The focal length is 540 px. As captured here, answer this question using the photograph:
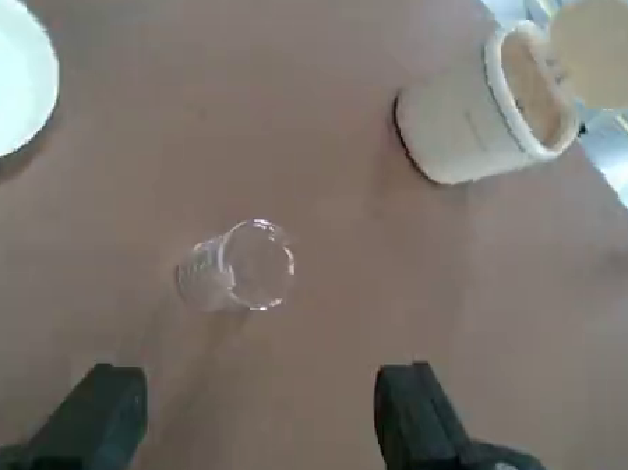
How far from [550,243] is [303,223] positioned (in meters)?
0.418

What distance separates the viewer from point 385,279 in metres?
0.527

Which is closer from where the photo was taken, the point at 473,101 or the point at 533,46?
the point at 473,101

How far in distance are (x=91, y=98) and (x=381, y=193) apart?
0.289 metres

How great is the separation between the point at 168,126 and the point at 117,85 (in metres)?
0.047

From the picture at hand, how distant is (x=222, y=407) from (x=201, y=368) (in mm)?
33

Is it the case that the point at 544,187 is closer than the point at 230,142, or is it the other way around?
the point at 230,142

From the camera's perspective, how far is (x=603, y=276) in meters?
0.813

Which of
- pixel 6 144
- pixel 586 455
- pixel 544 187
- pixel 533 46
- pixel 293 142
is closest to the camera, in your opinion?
pixel 6 144

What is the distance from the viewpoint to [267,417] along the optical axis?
41.9cm

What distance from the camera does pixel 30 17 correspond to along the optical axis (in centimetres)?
31.3

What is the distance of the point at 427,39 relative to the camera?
65.0 cm

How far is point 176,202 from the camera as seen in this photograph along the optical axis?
40.3 centimetres

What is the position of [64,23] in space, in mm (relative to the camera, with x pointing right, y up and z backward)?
(-179, 153, -373)

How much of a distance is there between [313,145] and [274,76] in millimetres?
73

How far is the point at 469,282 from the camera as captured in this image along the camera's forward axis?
60.9 cm

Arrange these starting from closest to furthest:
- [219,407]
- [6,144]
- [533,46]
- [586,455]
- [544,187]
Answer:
[6,144] < [219,407] < [533,46] < [586,455] < [544,187]

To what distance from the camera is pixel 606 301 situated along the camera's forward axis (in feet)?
2.627

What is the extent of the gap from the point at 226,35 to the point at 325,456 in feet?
1.196

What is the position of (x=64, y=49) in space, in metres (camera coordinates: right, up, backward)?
(-0.177, 0.132, -0.370)

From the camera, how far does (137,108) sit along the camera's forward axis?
0.397 metres

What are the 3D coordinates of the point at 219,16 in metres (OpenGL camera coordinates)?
(-0.083, 0.193, -0.461)

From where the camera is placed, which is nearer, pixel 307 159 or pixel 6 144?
pixel 6 144
